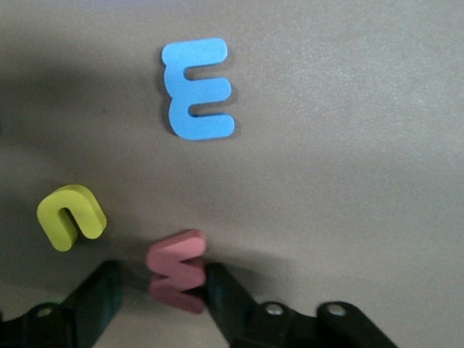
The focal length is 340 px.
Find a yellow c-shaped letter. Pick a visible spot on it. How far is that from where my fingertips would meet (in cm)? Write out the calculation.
Where the fingertips would meet: at (163, 272), depth ≈ 16.4 cm
Yellow c-shaped letter: at (53, 216), depth ≈ 13.9 cm
Ahead = object depth - fingertip depth = 13.9 - 16.4 = -2.5 cm
Right of the fingertips ≈ -4.3 cm
Down from the fingertips ≈ -3.2 cm
Total distance = √(ahead² + right² + down²) = √((-2.5)² + (-4.3)² + (-3.2)²) = 5.9 cm
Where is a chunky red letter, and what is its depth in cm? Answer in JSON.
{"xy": [176, 271], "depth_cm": 14.3}
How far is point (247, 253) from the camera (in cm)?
14.7
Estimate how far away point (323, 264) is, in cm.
14.6
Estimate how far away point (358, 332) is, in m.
0.10
